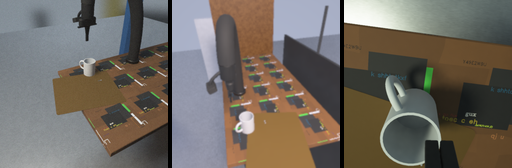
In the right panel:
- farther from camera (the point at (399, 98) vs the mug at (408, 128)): the mug at (408, 128)
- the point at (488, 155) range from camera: 32.0 cm
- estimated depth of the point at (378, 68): 27.2 cm
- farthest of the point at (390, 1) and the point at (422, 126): the point at (390, 1)
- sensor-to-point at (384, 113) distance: 29.2 cm
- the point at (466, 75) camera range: 27.8 cm
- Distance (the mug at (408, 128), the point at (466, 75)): 12.3 cm
